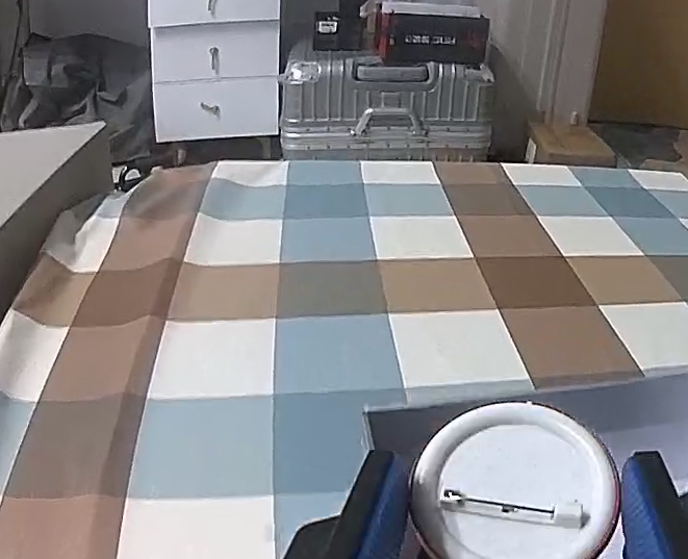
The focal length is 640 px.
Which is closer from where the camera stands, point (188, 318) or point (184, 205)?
point (188, 318)

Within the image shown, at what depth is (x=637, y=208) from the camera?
0.50 metres

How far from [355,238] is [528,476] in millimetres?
329

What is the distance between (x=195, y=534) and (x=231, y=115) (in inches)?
59.26

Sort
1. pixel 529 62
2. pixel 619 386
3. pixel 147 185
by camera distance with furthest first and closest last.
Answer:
pixel 529 62
pixel 147 185
pixel 619 386

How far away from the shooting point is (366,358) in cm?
32.9

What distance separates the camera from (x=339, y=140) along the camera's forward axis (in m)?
1.40

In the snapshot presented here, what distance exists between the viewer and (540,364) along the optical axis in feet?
1.05

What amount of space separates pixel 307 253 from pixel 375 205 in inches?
3.46

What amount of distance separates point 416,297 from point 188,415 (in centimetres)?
15.5

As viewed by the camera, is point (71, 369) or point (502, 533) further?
point (71, 369)

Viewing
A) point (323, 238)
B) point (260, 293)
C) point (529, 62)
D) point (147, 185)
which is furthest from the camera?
point (529, 62)

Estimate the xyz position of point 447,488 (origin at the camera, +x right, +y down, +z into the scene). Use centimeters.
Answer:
(2.0, 4.3, 12.5)

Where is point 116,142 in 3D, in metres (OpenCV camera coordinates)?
(-0.663, -0.383, 1.718)

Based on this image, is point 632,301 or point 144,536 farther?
point 632,301

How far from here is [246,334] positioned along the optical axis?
348mm

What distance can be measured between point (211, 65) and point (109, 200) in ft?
3.89

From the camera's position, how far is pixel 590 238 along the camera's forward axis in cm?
44.4

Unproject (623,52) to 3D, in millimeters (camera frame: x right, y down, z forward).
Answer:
(935, -813, 1985)

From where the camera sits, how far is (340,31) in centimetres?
141.9

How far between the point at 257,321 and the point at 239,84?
1.35m

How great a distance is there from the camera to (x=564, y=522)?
11.2 centimetres

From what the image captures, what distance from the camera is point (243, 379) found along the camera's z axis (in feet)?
1.03
